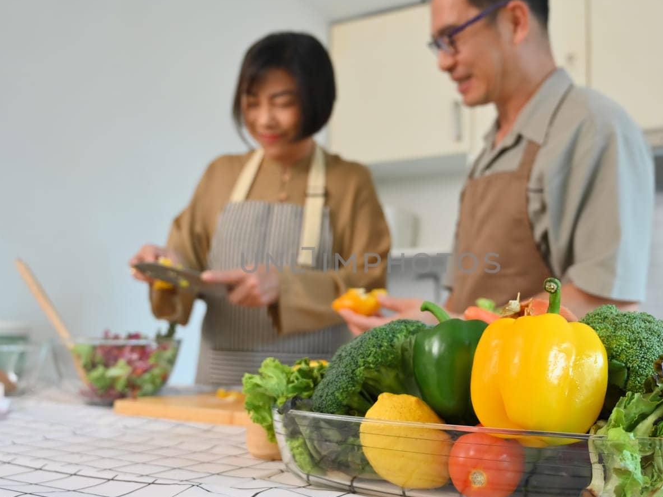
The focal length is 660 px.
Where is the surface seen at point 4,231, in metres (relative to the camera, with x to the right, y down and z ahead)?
(-0.89, -0.05, 1.85)

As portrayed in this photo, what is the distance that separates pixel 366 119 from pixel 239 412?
225 cm

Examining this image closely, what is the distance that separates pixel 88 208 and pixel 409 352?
5.85 ft

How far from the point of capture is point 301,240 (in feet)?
5.31

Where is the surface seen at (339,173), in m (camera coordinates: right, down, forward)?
(0.02, -0.19, 1.67)

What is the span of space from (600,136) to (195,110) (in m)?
1.85

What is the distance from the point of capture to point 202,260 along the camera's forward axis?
1777 mm

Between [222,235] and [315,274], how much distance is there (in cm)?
31

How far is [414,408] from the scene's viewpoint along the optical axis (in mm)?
496

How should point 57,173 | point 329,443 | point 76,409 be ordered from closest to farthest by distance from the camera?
point 329,443
point 76,409
point 57,173

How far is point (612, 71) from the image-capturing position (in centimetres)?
238

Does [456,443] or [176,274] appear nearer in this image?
[456,443]

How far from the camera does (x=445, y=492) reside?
0.46 meters

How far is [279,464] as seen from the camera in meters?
0.65

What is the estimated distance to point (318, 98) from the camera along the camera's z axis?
5.19 ft

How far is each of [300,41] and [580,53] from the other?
1356 millimetres

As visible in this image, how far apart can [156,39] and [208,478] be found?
2.12m

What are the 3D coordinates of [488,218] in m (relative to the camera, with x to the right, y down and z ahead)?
(0.29, -0.06, 1.21)

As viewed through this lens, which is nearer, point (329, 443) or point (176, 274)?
point (329, 443)

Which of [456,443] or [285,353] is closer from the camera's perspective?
[456,443]

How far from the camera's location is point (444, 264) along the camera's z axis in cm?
304

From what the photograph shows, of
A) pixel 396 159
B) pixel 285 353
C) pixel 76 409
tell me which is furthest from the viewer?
pixel 396 159

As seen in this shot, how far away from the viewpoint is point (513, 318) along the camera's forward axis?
46 cm
